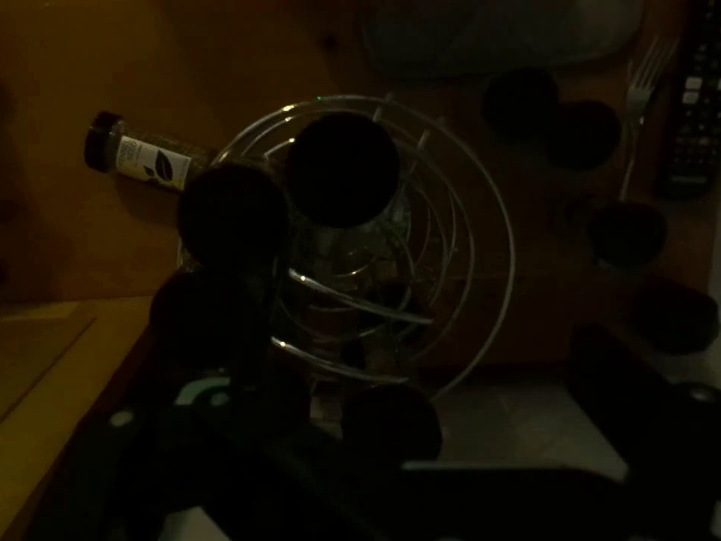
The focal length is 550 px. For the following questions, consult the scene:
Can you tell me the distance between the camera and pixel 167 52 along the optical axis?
0.414 m

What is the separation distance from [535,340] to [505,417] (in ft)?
0.244

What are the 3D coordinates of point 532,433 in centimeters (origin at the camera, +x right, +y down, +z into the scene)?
(13.4, 12.8, 44.5)

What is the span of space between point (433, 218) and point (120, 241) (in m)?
0.261

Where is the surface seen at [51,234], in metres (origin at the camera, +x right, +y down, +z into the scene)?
(-0.259, -0.031, 0.445)

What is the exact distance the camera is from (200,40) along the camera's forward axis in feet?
1.355

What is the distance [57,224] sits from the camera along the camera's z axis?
0.443 metres

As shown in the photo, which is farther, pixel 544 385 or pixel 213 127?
pixel 544 385

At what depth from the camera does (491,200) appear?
0.460m

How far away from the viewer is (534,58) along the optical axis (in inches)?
16.81

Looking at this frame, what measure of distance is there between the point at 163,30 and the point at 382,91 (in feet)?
0.568

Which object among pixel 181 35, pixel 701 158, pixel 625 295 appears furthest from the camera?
pixel 625 295

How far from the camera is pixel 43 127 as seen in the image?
422 mm

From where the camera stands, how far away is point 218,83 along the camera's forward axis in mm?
422

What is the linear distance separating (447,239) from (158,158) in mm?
234

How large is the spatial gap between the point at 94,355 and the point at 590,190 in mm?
400

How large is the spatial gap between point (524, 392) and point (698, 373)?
0.154 meters

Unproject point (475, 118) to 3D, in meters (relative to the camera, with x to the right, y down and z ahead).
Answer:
(0.090, -0.120, 0.442)

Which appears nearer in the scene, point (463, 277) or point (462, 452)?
point (462, 452)

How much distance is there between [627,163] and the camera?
45.7 centimetres

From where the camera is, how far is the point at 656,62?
1.436ft

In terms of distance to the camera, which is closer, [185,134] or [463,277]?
[185,134]

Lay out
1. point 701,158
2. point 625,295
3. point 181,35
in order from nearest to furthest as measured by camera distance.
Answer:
point 181,35, point 701,158, point 625,295
